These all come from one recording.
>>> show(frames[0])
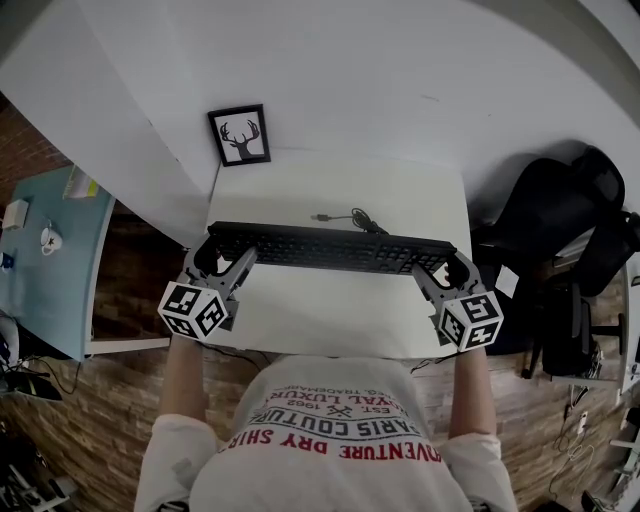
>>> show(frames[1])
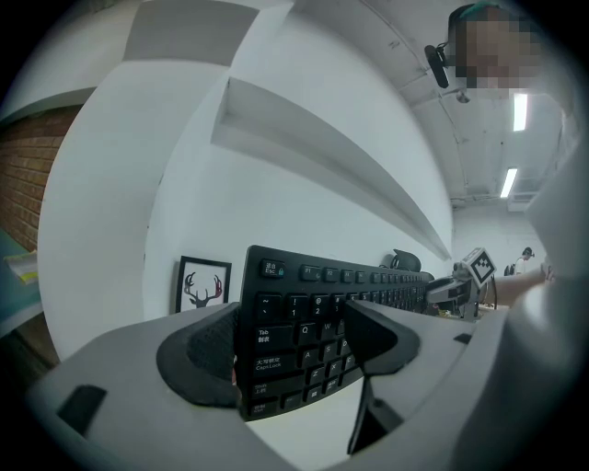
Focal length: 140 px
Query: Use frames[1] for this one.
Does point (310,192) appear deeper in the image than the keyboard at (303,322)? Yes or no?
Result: Yes
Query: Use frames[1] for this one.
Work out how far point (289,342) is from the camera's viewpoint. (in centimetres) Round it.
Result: 9 cm
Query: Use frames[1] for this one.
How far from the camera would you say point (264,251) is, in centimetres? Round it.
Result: 10 cm
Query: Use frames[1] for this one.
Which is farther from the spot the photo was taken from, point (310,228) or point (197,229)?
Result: Point (310,228)
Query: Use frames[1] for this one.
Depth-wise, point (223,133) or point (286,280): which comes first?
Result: Point (286,280)
